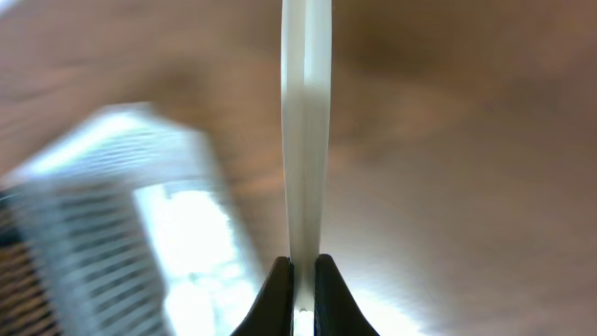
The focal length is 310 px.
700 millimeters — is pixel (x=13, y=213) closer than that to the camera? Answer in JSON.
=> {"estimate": true}
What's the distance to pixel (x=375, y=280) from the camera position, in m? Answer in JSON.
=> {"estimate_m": 0.272}
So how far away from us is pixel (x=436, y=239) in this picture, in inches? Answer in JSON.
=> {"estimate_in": 10.2}
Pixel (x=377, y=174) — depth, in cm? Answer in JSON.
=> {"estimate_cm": 27.0}
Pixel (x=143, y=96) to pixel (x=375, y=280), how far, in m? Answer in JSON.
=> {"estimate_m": 0.295}
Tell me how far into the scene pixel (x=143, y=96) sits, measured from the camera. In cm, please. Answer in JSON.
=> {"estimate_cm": 32.7}
